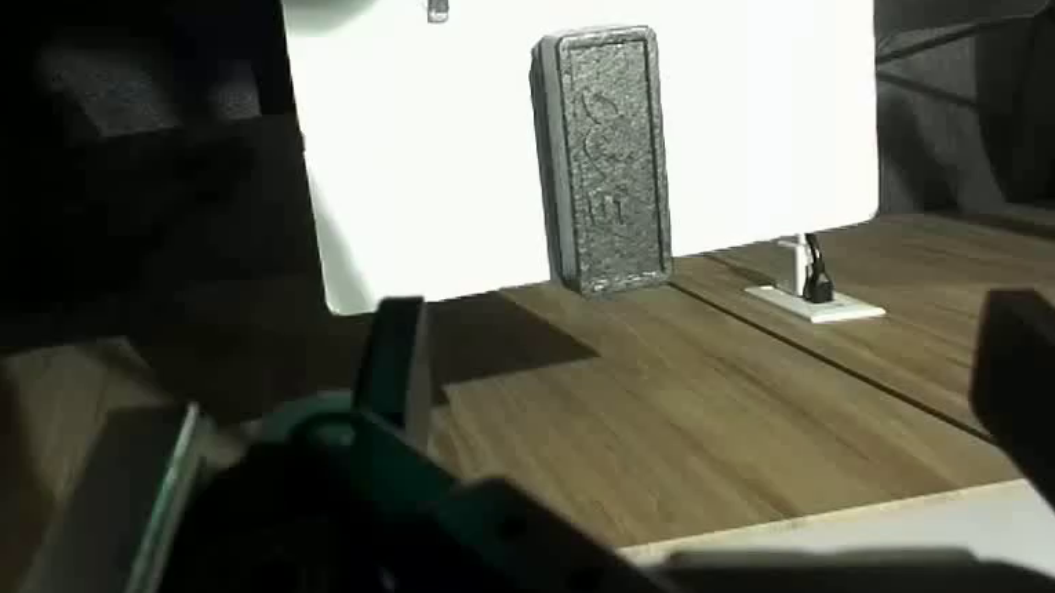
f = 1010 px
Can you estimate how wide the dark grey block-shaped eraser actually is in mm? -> I'd say 61 mm.
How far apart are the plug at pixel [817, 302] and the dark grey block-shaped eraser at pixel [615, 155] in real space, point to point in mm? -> Somewhere around 667 mm.
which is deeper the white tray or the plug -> The farther one is the plug.
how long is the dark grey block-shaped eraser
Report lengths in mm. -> It measures roughly 127 mm.
